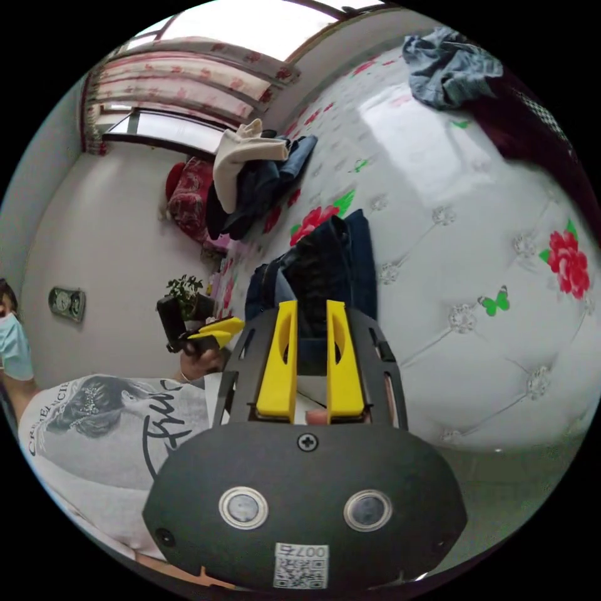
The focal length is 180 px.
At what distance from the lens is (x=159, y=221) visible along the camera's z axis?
131.8cm

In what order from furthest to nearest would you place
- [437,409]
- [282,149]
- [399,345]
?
[282,149] > [399,345] > [437,409]

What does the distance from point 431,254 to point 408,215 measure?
77mm

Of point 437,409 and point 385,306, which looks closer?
point 437,409

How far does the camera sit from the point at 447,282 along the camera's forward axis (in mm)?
162

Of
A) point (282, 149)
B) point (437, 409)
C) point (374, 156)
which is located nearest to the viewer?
point (437, 409)

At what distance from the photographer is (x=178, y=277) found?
147.8cm

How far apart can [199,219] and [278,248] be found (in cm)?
128.4

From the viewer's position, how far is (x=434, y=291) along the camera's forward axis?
0.570 ft

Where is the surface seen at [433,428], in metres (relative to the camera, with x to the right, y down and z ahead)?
(0.142, 0.130, 0.134)

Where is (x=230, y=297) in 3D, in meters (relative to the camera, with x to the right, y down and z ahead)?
(-0.406, -0.061, 0.945)

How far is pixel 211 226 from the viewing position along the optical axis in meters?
0.881

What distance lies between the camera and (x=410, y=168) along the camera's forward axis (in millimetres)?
213

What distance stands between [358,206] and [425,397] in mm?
327

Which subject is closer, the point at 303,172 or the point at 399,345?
the point at 399,345

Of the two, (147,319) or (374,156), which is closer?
(374,156)

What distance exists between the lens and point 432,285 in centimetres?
17.7

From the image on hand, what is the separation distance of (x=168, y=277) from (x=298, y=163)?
1.593 m

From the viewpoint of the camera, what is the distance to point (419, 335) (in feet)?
0.587

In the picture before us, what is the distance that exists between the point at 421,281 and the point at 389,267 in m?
0.054

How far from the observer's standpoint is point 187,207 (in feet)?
3.912

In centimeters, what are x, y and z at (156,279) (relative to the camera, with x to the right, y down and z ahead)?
(-140.0, -27.3, 135.6)
